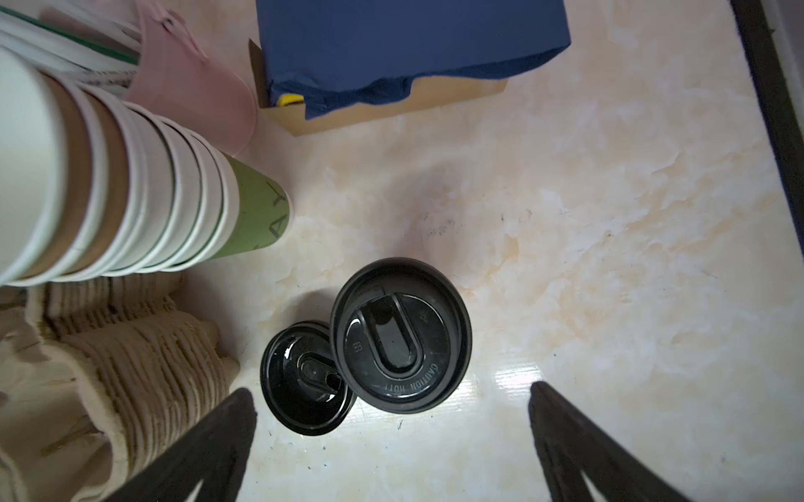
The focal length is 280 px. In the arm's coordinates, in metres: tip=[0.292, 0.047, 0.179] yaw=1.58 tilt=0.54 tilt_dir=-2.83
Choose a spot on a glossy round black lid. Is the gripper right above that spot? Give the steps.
Glossy round black lid: pixel (400, 336)
Going straight down, the gripper lands at: (414, 342)
Gap right in the picture ≈ -0.008 m
Gap up in the picture ≈ 0.003 m
Picture right, in the arm's axes = (cos(yaw), sin(yaw)) = (cos(1.58), sin(1.58)) = (-0.009, 1.000)
Picture up, in the arm's axes = (-sin(yaw), cos(yaw)) = (-1.000, -0.009)
Move = gap right × picture right + gap up × picture up = -0.008 × (-0.009, 1.000) + 0.003 × (-1.000, -0.009) = (-0.003, -0.008) m
New position = tip + move = (0.292, 0.047) + (-0.003, -0.008) = (0.289, 0.039) m
Length of the move = √((-0.003)² + (-0.008)²) = 0.009 m
Lined up (within 0.02 m)? 0.009 < 0.02, so yes
